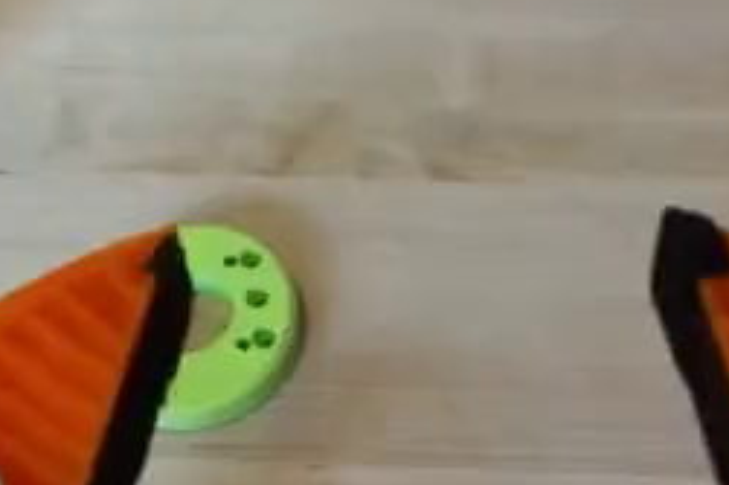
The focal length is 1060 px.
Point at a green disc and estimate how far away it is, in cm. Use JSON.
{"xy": [227, 376], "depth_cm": 42.7}
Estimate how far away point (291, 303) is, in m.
0.45
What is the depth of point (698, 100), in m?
0.52
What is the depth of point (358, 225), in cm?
48.8
